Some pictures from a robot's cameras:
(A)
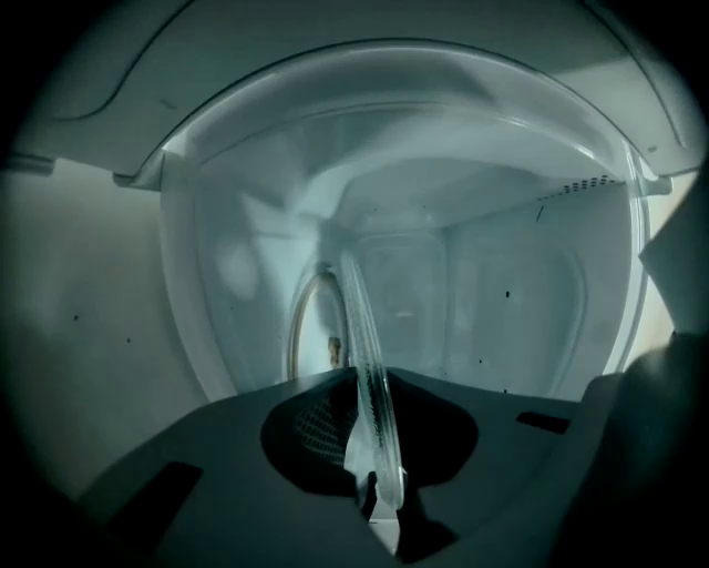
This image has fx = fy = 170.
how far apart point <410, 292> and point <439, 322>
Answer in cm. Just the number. 7
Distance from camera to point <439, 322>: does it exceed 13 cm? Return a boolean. true
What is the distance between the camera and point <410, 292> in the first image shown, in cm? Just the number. 24
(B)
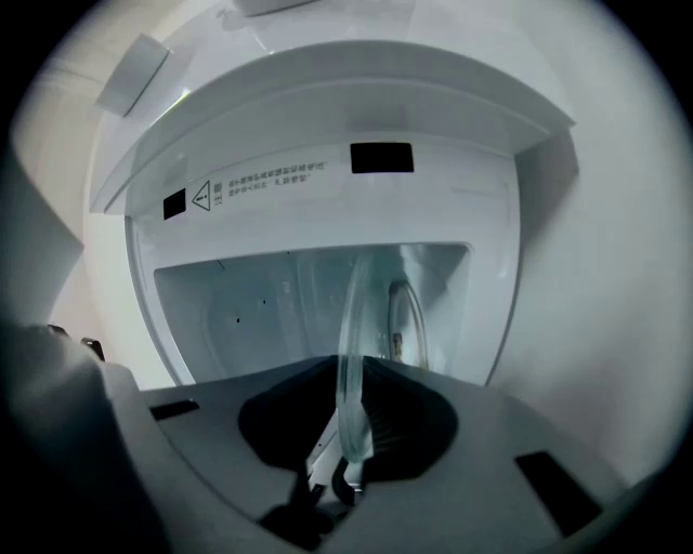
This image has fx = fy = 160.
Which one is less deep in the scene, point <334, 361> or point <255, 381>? point <255, 381>
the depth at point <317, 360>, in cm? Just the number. 9
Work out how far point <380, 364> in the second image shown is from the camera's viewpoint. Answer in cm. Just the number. 9
